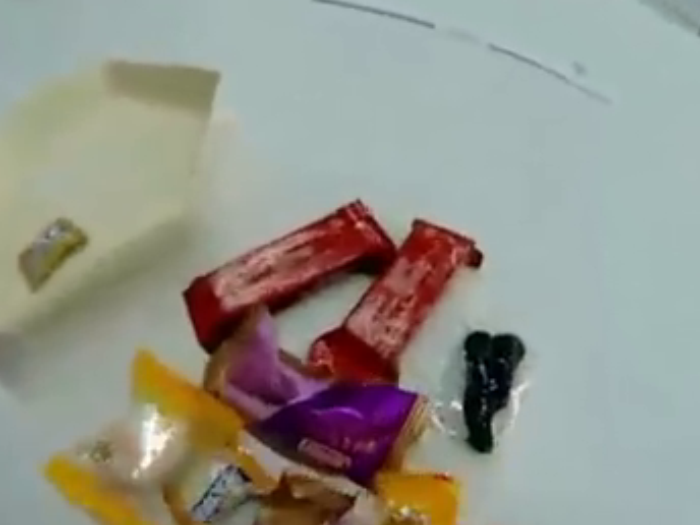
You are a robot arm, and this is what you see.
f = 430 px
Give me the range from the camera to the purple packet at 332,428. [millimeters]
Along the camera's viewing axis, the purple packet at 332,428 is 141 millimeters out.
the depth at the cream hexagonal tray at 129,139? [millimeters]
Looking through the camera, the cream hexagonal tray at 129,139 is about 246 millimeters away.
Is it pixel 169,47 or the black sweet at 485,379 that's farther from the camera?
In terms of distance to the camera, between pixel 169,47 and the black sweet at 485,379 the larger belongs to pixel 169,47.
Range to pixel 312,5? [millimeters]
Looking through the camera, pixel 312,5 is about 377 millimeters away.
From this vantage point, how far off is pixel 143,200? [millimeters]
The estimated depth of pixel 143,200 from the camera is 214 millimeters.
Please tell me the depth of pixel 51,129 as seen from the camera. [millimeters]
In this image, the depth of pixel 51,129 is roughly 258 millimeters.
Please tell me whether pixel 603,450 or pixel 405,212 is farther from the camera.
Of pixel 603,450 and pixel 405,212, the one sitting further away is pixel 405,212.
